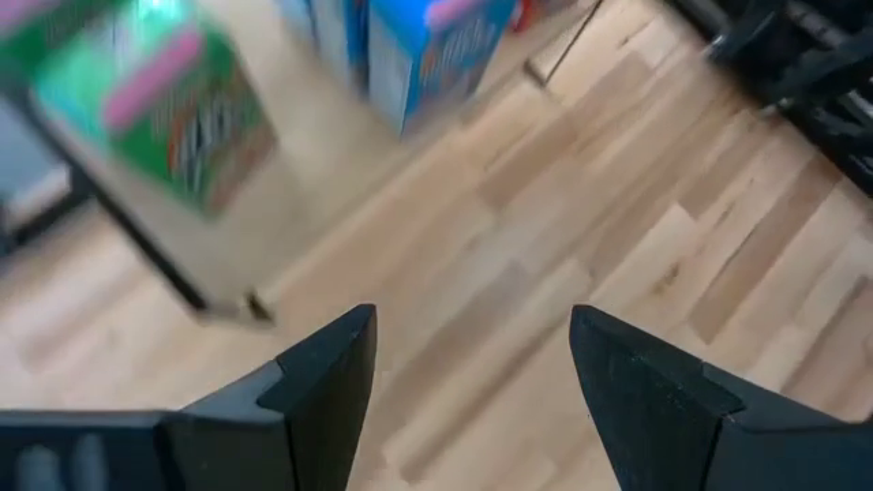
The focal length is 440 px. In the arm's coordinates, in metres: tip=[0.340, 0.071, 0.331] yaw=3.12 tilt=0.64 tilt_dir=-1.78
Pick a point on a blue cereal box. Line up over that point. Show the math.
Blue cereal box: pixel (341, 26)
Going straight down, the gripper lands at: (405, 363)
Error right in the picture ≈ -0.053 m
Error up in the picture ≈ 0.183 m
Picture right, in the arm's axes = (cos(yaw), sin(yaw)) = (cos(3.12), sin(3.12)) = (-1.000, 0.022)
Picture up, in the arm's axes = (-sin(yaw), cos(yaw)) = (-0.022, -1.000)
Move = error right * picture right + error up * picture up = -0.053 * (-1.000, 0.022) + 0.183 * (-0.022, -1.000) = (0.049, -0.184) m
New position = tip + move = (0.340, 0.071) + (0.049, -0.184) = (0.389, -0.113) m
Distance to move = sqrt(0.049^2 + (-0.184)^2) = 0.190 m
Lined up to begin with (within 0.02 m)? 0.190 >= 0.02, so no
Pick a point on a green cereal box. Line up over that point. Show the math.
Green cereal box: pixel (41, 22)
Going straight down, the gripper lands at: (405, 363)
Error right in the picture ≈ -0.175 m
Error up in the picture ≈ 0.136 m
Picture right, in the arm's axes = (cos(yaw), sin(yaw)) = (cos(3.12), sin(3.12)) = (-1.000, 0.022)
Picture up, in the arm's axes = (-sin(yaw), cos(yaw)) = (-0.022, -1.000)
Move = error right * picture right + error up * picture up = -0.175 * (-1.000, 0.022) + 0.136 * (-0.022, -1.000) = (0.172, -0.140) m
New position = tip + move = (0.340, 0.071) + (0.172, -0.140) = (0.512, -0.069) m
Distance to move = sqrt(0.172^2 + (-0.140)^2) = 0.222 m
Lined up to begin with (within 0.02 m)? 0.222 >= 0.02, so no
